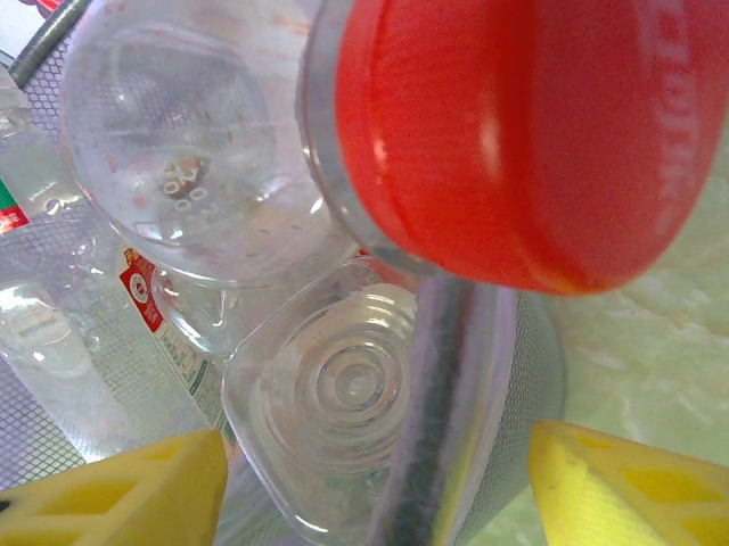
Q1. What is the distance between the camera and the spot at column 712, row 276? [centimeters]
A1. Somewhere near 28 centimeters.

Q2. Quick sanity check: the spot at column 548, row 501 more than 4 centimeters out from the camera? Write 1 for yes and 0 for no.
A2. 1

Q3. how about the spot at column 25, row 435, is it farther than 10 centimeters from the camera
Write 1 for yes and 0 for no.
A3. 1

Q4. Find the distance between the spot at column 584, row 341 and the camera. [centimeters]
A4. Around 30 centimeters.

